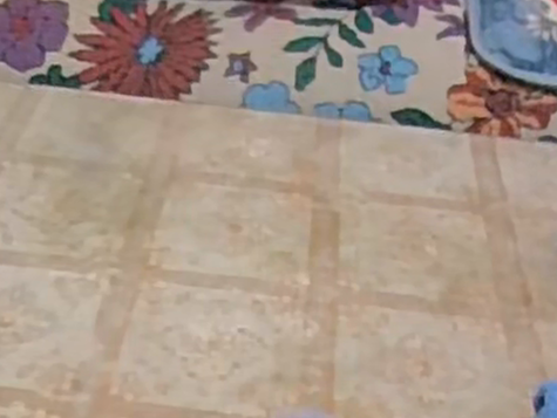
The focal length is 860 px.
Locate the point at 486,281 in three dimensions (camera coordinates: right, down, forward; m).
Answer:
(0.132, 0.047, 0.550)

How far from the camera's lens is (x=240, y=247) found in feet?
1.825

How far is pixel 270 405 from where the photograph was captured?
0.452 meters

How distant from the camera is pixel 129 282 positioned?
521mm

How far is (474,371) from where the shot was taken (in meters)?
0.486

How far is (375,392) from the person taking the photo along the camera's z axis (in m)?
0.467

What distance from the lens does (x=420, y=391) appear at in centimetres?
47.0

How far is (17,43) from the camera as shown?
39.99 inches

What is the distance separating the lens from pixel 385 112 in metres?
1.010

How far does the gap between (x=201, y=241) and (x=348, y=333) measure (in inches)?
4.61

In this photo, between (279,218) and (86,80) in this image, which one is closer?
(279,218)

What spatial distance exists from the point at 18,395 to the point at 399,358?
0.212m

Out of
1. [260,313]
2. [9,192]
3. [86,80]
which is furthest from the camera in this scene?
[86,80]

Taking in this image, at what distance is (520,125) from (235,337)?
0.617 m

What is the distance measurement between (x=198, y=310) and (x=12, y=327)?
0.108 meters

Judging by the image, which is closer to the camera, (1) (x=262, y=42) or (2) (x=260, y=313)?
(2) (x=260, y=313)

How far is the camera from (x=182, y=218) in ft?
1.875

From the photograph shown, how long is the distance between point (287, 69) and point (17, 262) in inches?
21.58

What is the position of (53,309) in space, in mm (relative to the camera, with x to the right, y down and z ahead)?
(-133, 59, 499)

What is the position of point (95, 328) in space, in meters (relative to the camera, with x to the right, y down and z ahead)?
(-0.106, 0.069, 0.490)

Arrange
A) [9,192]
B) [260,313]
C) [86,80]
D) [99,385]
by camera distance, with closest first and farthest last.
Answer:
[99,385] < [260,313] < [9,192] < [86,80]

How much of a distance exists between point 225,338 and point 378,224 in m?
0.151

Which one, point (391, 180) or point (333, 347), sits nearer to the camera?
point (333, 347)
